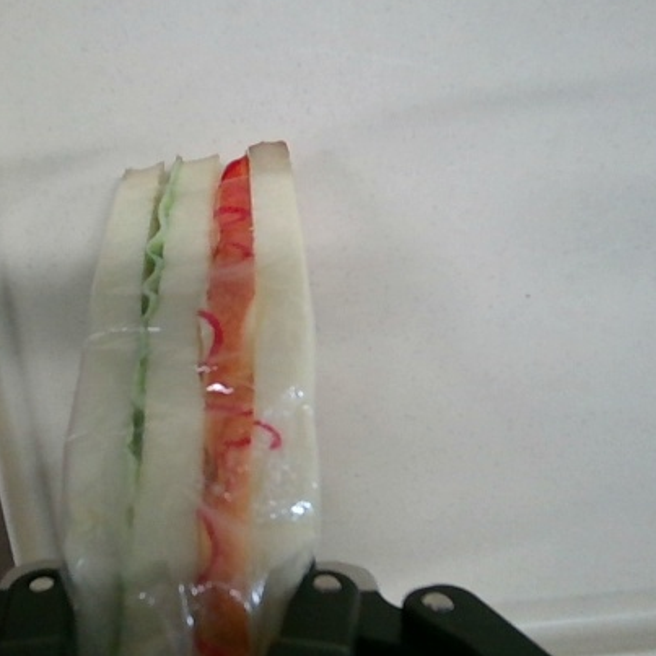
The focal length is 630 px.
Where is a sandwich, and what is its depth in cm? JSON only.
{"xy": [196, 420], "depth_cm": 11.5}
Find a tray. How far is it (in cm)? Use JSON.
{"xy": [505, 254], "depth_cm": 19.8}
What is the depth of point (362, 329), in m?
0.20
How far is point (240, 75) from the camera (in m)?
0.19
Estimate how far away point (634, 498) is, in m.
0.22
